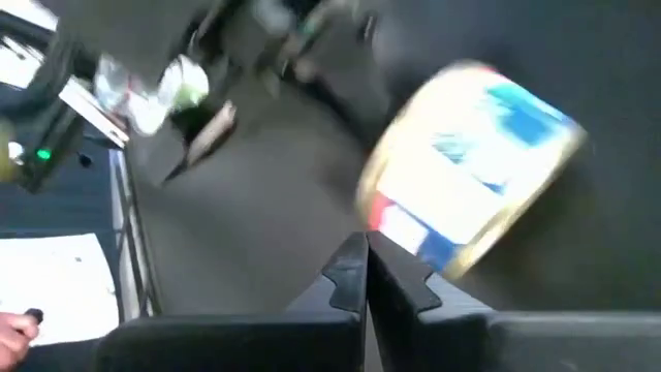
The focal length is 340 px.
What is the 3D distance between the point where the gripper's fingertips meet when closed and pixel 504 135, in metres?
0.07

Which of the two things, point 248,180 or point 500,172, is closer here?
point 500,172

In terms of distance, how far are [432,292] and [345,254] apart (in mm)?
26

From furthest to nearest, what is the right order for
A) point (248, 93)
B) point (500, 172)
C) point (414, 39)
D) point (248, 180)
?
point (248, 180) → point (414, 39) → point (248, 93) → point (500, 172)

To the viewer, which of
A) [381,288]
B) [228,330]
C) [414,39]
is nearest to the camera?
[228,330]

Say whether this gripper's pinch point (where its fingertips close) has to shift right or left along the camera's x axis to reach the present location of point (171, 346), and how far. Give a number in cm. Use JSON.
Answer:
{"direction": "left", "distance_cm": 2.7}

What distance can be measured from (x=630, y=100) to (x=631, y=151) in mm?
24

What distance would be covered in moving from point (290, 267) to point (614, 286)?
0.18m

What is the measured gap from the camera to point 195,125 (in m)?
0.16

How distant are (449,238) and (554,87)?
10.4 cm

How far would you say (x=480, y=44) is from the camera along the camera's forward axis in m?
0.19

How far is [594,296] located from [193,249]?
0.29 metres

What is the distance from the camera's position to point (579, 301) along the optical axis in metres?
0.15

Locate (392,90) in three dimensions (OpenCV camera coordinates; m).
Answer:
(0.038, -0.063, 0.219)

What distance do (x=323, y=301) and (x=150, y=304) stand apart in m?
0.34

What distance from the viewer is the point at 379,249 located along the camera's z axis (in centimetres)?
8.7

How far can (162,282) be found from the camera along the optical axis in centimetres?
32.8

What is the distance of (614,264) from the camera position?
14.3 centimetres

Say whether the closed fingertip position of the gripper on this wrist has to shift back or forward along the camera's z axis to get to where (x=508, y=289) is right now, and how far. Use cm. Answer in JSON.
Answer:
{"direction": "forward", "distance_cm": 5.5}

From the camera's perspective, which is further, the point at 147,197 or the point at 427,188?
the point at 147,197

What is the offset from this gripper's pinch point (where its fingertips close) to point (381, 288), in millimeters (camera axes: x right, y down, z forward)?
(1, 6, -30)

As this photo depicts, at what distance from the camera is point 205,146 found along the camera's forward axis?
6.82 inches

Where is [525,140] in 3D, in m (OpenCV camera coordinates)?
(0.070, -0.017, 0.123)

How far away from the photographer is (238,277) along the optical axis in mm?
270

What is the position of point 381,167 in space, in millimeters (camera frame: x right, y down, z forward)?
(19, -7, 135)

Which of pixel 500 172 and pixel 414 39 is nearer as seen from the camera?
pixel 500 172

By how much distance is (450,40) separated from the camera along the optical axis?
0.20m
